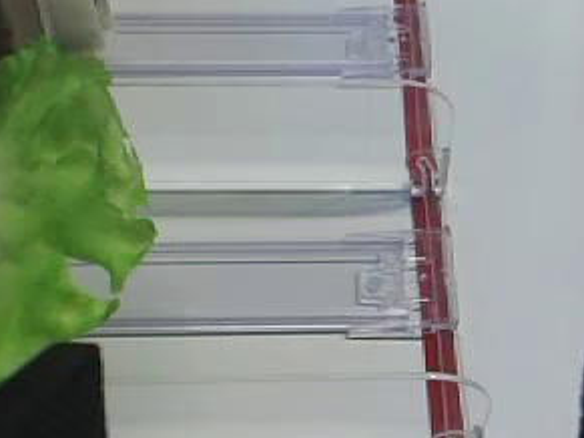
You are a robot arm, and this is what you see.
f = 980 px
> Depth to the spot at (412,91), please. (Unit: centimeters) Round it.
39 centimeters
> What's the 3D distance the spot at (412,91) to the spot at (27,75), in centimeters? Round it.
16 centimeters
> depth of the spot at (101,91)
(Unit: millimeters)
270 millimeters
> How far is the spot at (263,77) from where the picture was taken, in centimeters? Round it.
39 centimeters
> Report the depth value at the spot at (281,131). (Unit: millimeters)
376 millimeters
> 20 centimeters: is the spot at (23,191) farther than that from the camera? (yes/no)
yes
